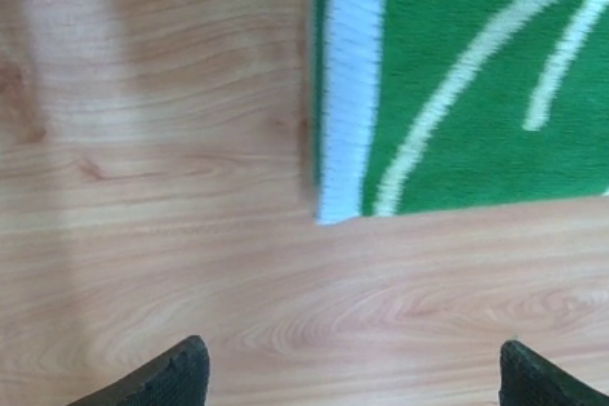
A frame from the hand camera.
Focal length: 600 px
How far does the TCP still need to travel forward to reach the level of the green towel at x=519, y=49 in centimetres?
9.3cm from the fingertips.
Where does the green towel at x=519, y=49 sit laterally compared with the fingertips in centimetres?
Roughly 5.2cm to the right for the green towel at x=519, y=49.
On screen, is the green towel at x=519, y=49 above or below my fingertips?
The green towel at x=519, y=49 appears above the fingertips in the frame.
